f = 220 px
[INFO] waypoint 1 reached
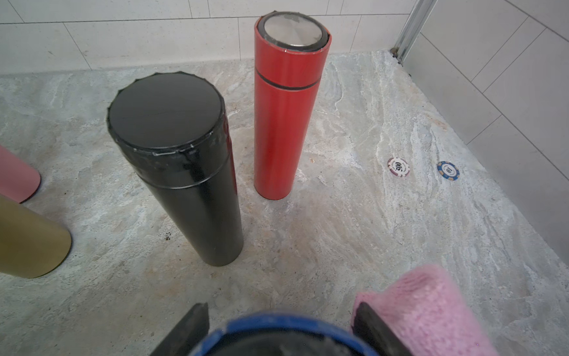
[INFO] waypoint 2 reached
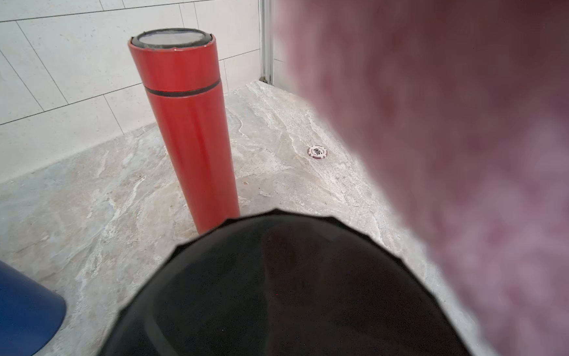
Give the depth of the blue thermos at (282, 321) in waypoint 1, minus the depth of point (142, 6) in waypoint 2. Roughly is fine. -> -14 in
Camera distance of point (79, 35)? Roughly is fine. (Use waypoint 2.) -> around 15 in
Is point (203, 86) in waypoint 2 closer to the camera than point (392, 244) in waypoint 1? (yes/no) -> yes
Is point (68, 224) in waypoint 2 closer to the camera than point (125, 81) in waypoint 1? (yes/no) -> yes
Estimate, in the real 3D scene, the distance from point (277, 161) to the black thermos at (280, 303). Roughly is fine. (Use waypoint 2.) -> around 14 in
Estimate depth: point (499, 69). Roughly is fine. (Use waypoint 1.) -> around 17 in
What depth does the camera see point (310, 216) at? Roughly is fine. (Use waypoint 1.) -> around 13 in
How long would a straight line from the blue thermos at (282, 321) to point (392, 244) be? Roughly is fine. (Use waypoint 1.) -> around 12 in
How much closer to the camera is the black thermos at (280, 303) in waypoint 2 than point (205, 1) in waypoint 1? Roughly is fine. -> 15 in
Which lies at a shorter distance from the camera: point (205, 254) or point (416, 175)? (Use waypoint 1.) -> point (205, 254)
